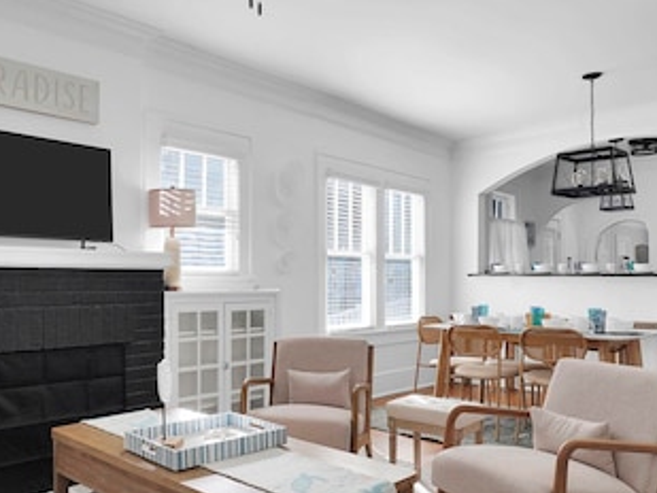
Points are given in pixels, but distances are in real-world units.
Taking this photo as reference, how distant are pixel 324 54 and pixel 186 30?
3.62 feet

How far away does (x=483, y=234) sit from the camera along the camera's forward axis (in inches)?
311

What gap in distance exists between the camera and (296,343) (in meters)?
3.95

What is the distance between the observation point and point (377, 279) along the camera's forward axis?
6.61 m

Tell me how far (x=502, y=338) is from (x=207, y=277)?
7.67 feet

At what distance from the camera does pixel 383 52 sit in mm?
4871

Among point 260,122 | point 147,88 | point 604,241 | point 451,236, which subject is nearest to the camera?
point 147,88

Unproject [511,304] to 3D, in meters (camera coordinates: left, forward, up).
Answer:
(-2.02, 7.25, -0.67)

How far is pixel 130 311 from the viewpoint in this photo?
3876 mm

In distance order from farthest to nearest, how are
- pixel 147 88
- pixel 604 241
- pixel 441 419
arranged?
1. pixel 604 241
2. pixel 147 88
3. pixel 441 419

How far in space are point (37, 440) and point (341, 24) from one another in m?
3.30

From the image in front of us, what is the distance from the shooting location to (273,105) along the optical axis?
5449mm

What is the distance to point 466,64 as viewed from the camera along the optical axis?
204 inches

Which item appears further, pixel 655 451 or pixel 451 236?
pixel 451 236

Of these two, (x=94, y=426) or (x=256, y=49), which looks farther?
(x=256, y=49)

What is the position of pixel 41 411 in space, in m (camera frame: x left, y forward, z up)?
(1.67, 3.40, -0.96)

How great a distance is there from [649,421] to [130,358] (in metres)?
2.85

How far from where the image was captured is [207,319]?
14.5ft

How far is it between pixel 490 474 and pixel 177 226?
2543 mm

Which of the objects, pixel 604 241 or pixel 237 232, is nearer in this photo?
pixel 237 232

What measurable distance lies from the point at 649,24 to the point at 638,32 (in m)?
0.14

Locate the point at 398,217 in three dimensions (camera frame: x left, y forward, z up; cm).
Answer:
(-75, 710, 31)

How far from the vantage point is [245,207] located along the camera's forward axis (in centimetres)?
517
